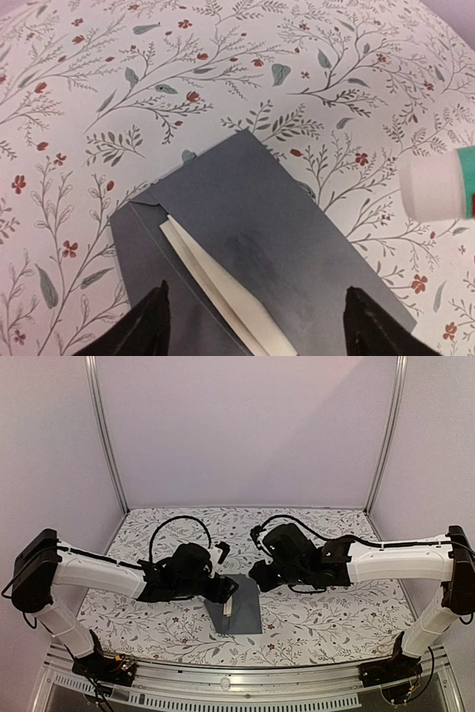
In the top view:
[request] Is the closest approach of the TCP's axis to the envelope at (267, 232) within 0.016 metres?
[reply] nope
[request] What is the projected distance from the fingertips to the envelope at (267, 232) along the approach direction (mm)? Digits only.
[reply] 83
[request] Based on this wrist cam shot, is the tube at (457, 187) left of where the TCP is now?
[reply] nope
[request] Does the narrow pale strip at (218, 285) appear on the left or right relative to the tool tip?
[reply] left
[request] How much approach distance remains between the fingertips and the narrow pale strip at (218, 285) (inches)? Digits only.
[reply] 1.9
